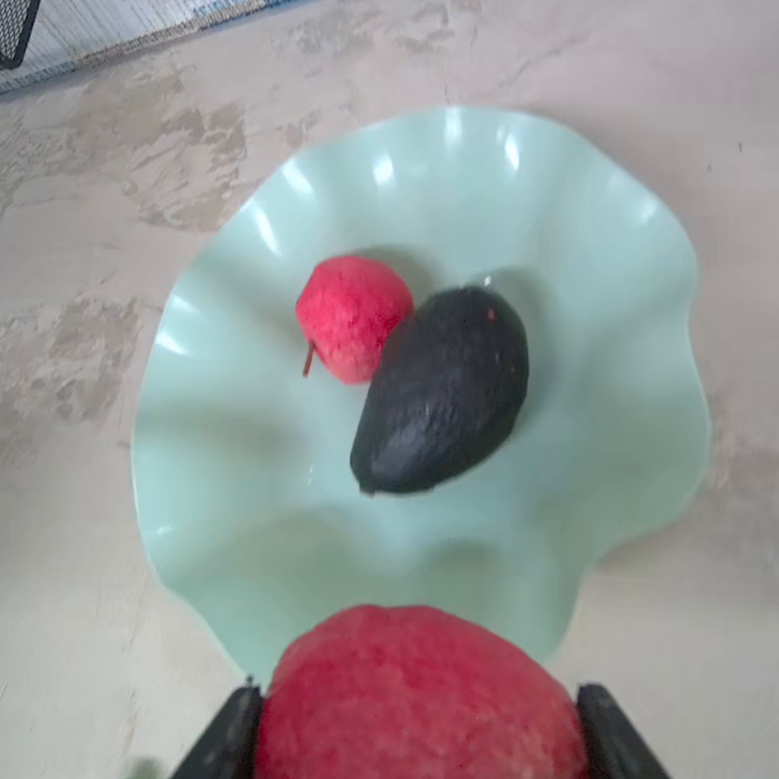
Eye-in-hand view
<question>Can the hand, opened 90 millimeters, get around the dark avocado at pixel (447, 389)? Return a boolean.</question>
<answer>True</answer>
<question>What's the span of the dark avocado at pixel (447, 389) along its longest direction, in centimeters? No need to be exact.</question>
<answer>8</answer>
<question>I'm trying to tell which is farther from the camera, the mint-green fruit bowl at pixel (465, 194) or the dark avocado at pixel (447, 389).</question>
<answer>mint-green fruit bowl</answer>
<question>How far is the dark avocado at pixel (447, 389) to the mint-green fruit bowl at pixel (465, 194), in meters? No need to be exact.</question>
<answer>0.10</answer>
